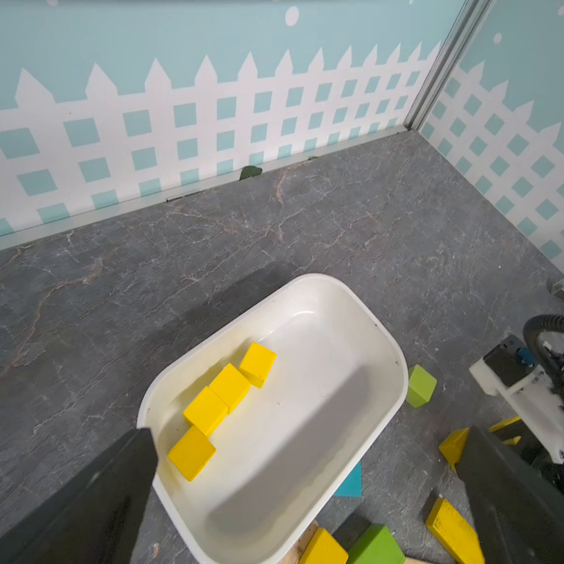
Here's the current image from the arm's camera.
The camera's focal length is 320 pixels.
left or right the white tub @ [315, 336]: Right
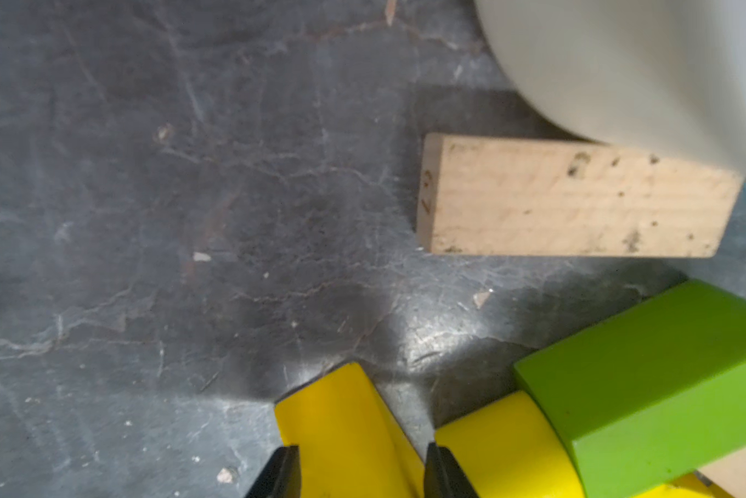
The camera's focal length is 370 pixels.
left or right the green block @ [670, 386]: Right
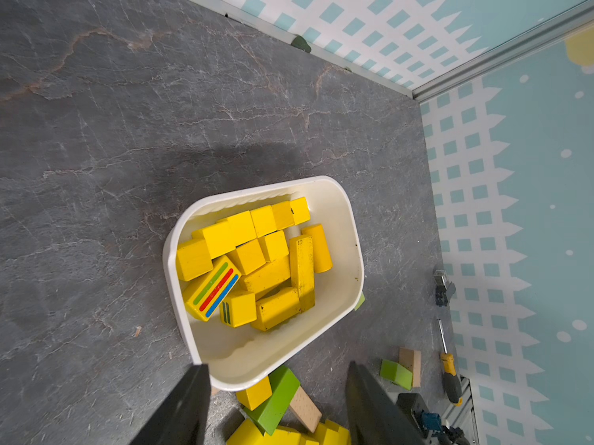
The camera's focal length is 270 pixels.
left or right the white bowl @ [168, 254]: Left
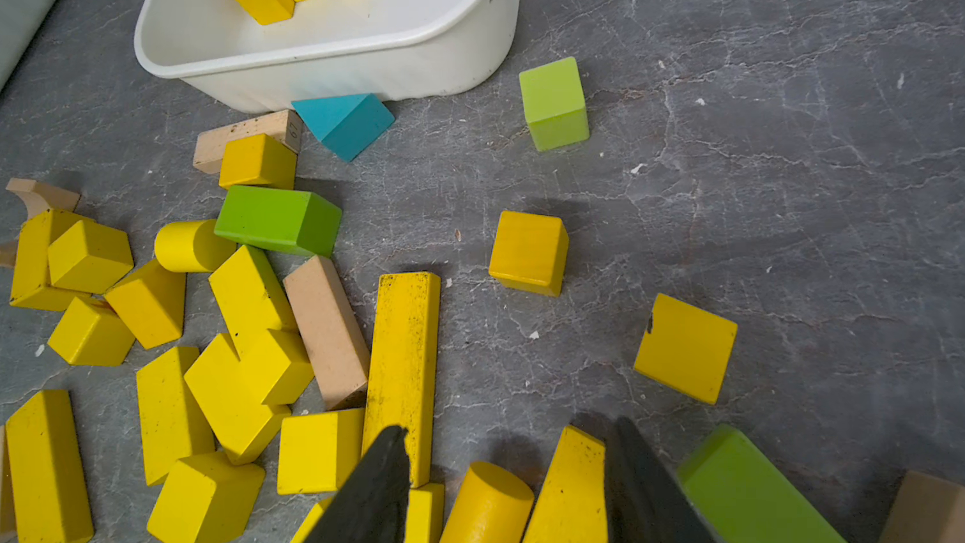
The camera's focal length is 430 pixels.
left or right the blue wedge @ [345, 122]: Left
